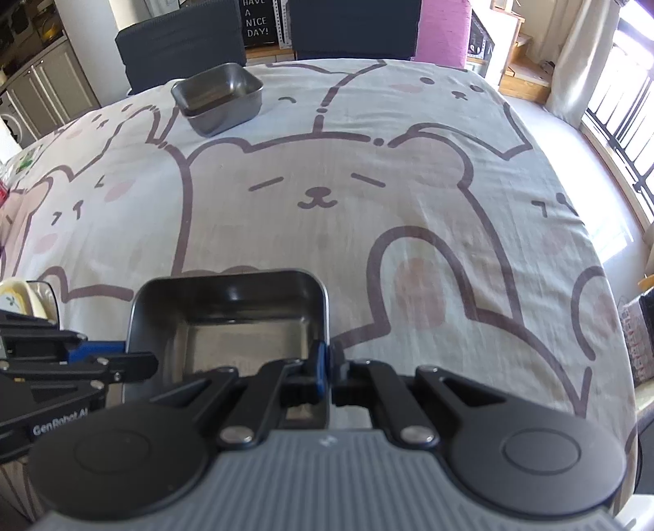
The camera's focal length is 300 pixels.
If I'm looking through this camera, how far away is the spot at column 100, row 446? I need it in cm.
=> 4.3 cm
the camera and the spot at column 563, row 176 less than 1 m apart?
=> No
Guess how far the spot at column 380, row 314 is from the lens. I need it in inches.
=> 9.2 in
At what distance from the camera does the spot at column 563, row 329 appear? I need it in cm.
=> 21.7 cm
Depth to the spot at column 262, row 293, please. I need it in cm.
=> 19.9 cm
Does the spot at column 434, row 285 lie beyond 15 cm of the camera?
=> Yes
